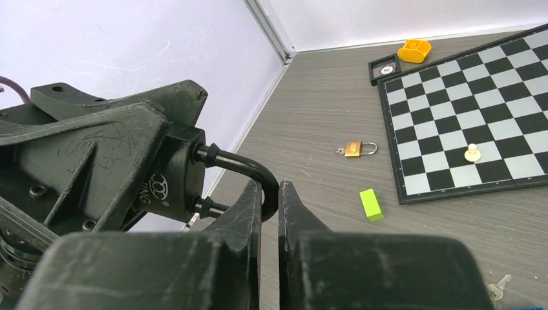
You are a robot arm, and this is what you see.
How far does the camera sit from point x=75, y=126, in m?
About 0.116 meters

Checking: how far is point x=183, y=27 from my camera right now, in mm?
About 702 millimeters

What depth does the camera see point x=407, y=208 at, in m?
About 0.472 meters

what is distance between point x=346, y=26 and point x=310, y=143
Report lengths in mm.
About 359 millimeters

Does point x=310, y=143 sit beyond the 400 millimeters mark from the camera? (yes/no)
Yes

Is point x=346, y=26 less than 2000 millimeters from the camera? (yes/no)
Yes

